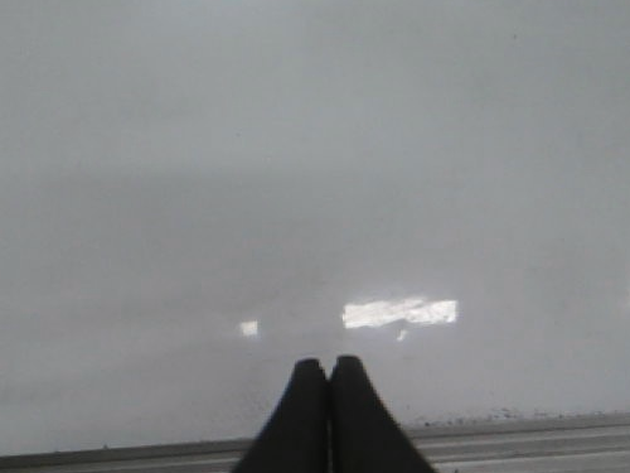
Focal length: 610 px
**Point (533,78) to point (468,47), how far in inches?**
0.8 inches

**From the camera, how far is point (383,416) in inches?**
3.5 inches

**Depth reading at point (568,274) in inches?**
6.9 inches

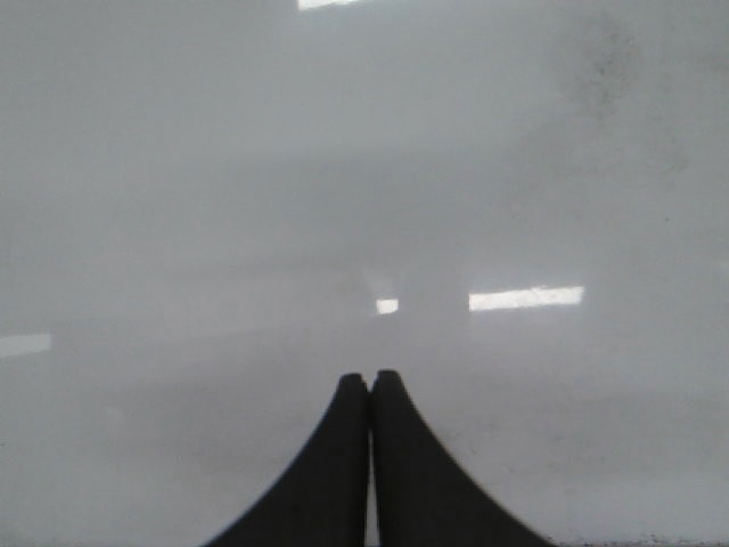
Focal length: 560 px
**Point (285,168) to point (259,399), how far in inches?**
3.3 inches

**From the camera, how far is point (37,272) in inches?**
8.2 inches

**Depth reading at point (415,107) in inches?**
7.5 inches

